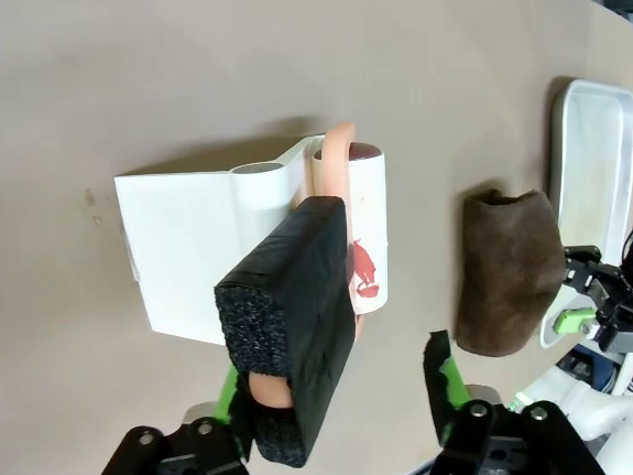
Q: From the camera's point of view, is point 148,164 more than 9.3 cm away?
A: Yep.
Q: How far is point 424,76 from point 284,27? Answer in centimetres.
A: About 12.4 cm.
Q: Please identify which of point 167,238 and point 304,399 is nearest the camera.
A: Point 304,399.
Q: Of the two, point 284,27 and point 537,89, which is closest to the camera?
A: Point 284,27.
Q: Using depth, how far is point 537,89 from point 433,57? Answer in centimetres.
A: About 16.8 cm.
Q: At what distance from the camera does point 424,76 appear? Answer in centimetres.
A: About 29.3 cm.
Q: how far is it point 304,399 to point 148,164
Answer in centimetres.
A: About 16.5 cm.
